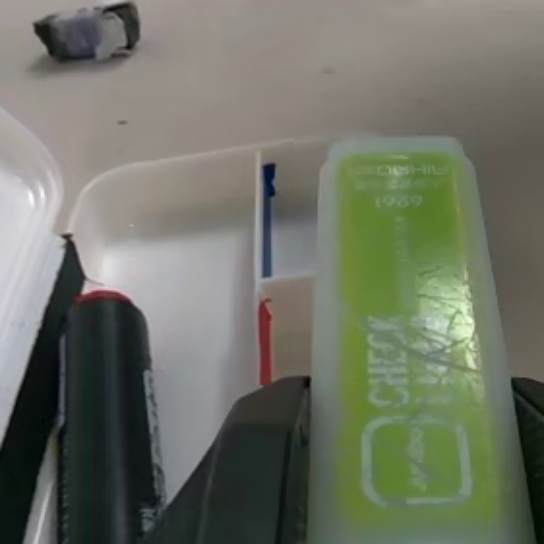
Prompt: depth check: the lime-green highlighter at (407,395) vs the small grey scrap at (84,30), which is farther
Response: Farther: the small grey scrap

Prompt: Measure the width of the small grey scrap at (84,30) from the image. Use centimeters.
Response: Around 1.9 cm, I'd say.

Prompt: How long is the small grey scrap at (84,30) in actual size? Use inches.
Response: close to 1.5 in

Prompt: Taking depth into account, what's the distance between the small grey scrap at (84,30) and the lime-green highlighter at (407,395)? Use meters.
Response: 0.260 m or so.

